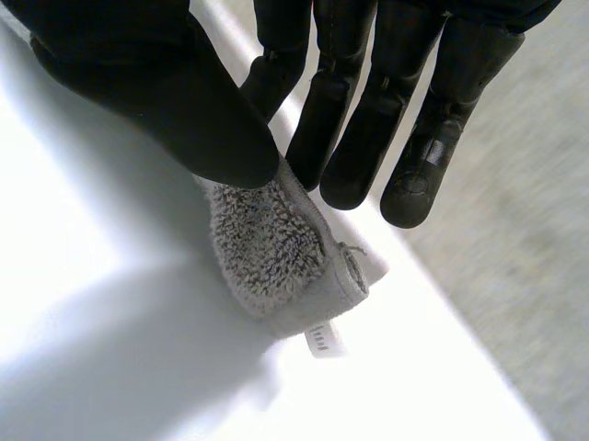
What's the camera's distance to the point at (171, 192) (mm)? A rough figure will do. 270 mm
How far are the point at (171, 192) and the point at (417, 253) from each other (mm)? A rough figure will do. 431 mm
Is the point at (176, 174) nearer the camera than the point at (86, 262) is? No
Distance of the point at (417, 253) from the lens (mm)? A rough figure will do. 579 mm
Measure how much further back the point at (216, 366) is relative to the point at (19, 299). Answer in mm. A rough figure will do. 48 mm
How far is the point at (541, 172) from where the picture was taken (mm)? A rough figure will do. 482 mm
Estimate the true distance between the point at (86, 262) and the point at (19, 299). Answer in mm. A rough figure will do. 36 mm
